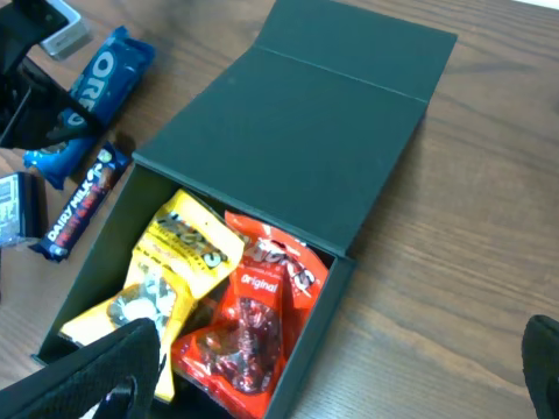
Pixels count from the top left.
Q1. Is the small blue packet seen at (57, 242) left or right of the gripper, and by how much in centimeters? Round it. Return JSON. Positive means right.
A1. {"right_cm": -29}

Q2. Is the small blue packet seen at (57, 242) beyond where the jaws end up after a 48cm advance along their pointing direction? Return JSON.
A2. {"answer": false}

